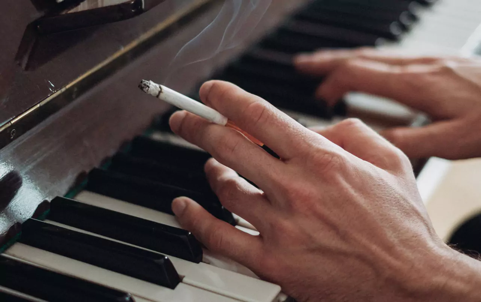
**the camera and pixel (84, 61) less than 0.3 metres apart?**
No

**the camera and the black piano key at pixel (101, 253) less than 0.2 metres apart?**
No

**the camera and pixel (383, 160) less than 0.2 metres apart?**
No

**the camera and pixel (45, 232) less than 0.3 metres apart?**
No

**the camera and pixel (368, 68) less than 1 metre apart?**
Yes

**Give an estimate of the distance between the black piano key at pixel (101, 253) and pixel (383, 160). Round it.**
17 centimetres

